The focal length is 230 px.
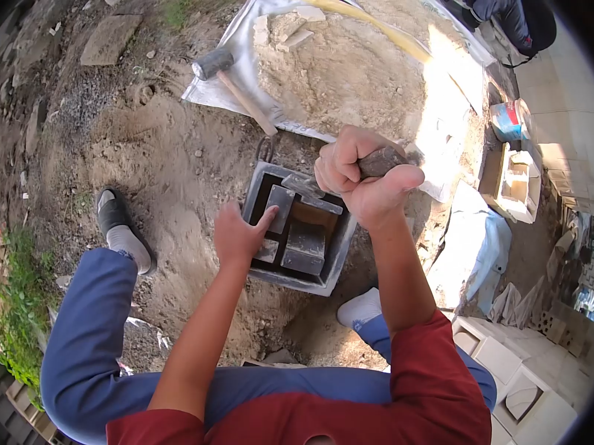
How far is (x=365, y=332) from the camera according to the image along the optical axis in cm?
52.8

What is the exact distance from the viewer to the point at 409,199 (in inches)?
25.84

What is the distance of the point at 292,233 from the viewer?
0.522 m

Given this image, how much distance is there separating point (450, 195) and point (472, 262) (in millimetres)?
318

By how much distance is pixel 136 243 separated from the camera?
480mm

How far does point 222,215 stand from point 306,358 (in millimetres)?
552

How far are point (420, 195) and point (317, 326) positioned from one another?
0.528 meters

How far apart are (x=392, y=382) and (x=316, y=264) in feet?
0.975

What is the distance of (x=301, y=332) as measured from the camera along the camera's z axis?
65.4cm

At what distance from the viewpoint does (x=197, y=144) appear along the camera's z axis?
0.542 metres

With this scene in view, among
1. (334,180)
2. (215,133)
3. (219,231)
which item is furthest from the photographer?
(215,133)

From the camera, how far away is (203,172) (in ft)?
1.785

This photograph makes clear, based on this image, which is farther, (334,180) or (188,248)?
(188,248)

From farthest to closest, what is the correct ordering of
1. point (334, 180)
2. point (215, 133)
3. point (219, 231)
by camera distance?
point (215, 133) > point (219, 231) > point (334, 180)

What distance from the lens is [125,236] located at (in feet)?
1.489

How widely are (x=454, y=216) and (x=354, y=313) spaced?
0.513 metres

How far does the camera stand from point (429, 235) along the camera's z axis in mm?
683

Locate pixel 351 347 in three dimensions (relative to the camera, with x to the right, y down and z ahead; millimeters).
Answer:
(199, 437, 701)

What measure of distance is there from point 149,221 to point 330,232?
1.610ft

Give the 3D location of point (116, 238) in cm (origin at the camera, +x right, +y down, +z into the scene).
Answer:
(-44.5, 3.6, 43.8)

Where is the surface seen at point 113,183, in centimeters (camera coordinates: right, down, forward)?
(-52.1, -12.0, 49.1)

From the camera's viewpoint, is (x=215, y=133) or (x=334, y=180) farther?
(x=215, y=133)

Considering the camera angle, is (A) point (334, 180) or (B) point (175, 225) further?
(B) point (175, 225)
